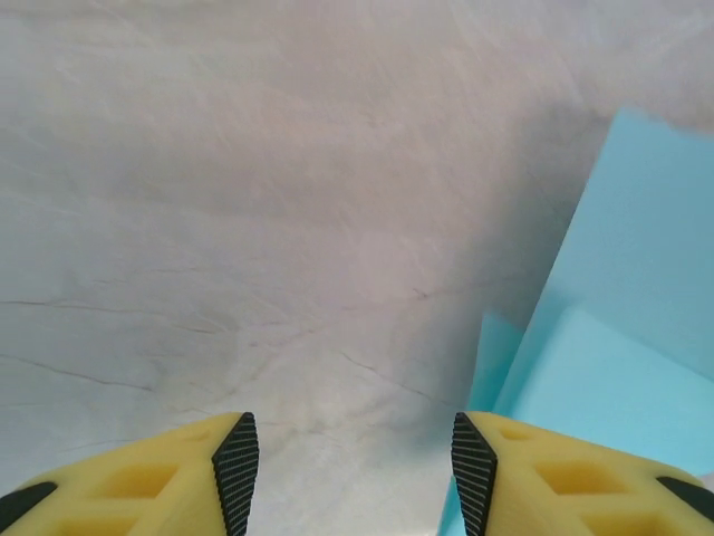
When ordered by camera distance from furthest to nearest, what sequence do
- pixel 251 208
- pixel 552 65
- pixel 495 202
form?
pixel 552 65 → pixel 495 202 → pixel 251 208

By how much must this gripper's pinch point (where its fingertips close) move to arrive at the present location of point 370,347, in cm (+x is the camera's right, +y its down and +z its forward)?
(0.8, -0.3, 8.9)

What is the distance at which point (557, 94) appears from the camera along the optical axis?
9.41 inches

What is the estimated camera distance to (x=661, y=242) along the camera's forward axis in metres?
0.17

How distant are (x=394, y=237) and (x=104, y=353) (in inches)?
4.76

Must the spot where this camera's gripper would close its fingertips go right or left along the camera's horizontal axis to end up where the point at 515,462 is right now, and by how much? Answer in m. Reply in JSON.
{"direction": "right", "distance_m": 0.025}

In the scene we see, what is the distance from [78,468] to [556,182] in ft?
0.77

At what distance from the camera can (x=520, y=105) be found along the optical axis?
0.752 ft

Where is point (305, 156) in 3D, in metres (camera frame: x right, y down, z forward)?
(-0.019, -0.048, 0.186)

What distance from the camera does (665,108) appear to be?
26.7 centimetres

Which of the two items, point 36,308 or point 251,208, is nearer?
point 36,308

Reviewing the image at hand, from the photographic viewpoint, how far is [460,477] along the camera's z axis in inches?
3.55

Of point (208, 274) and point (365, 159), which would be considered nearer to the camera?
point (208, 274)

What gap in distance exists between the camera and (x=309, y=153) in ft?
0.61

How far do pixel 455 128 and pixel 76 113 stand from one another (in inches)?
6.37

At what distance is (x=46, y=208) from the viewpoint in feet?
0.50

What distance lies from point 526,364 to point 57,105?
19.8 cm

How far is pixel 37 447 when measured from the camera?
0.459 feet

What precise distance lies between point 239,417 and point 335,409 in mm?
93

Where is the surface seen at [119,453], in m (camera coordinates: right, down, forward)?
(-0.038, 0.030, 0.071)

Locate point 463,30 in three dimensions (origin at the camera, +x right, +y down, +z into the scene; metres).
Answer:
(0.058, -0.123, 0.224)

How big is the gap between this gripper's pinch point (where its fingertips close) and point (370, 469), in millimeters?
93

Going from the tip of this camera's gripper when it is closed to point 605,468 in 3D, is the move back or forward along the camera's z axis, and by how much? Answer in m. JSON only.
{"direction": "back", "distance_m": 0.027}

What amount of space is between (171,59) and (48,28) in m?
0.04

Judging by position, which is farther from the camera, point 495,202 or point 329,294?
point 495,202

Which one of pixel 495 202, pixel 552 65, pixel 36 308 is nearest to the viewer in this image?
pixel 36 308

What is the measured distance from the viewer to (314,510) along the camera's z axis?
0.539 ft
